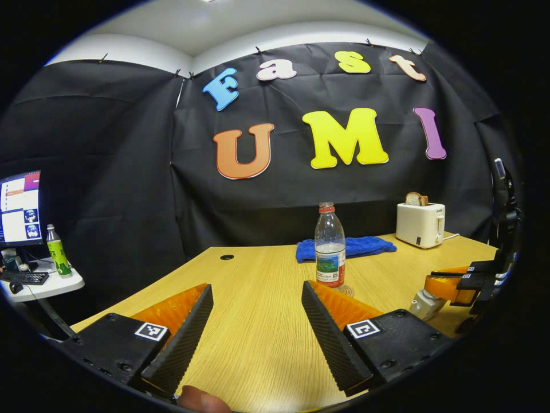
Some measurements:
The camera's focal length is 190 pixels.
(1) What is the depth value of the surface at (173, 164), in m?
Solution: 0.785
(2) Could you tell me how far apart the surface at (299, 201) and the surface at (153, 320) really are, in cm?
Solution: 64.1
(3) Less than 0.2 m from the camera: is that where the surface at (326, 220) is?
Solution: no
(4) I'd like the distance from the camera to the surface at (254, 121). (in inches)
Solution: 28.9
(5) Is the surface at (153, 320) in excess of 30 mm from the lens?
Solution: yes
